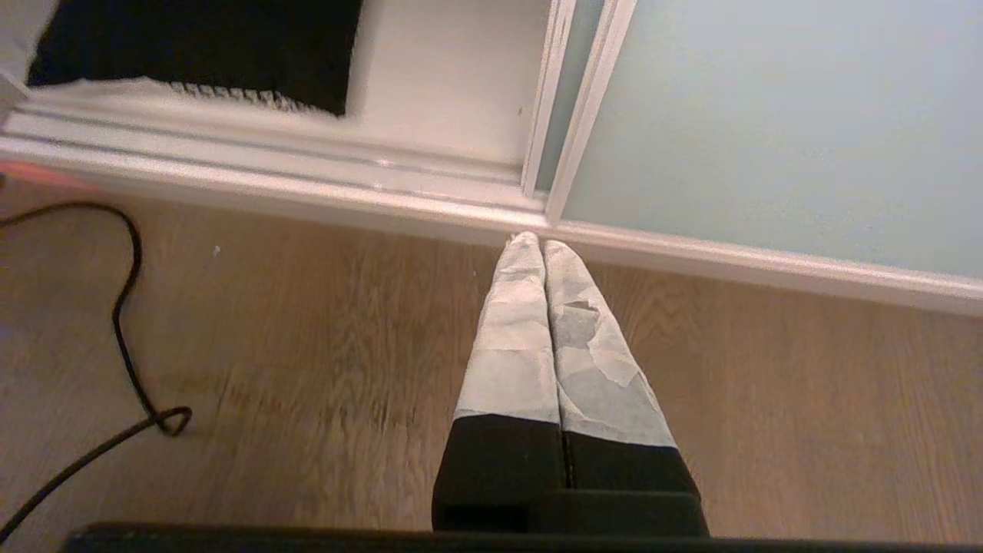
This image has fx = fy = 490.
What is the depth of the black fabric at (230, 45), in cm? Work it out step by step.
True size ≈ 40.6 cm
Edge pixels: (46, 28), (349, 57)
Apparent size = √((349 − 46)² + (57 − 28)²) = 304 px
Depth = focal length × true size ÷ apparent size = 490 × 40.6 ÷ 304 = 65.4 cm
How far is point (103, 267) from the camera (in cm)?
71.0
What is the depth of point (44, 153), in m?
0.694
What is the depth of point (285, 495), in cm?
62.6
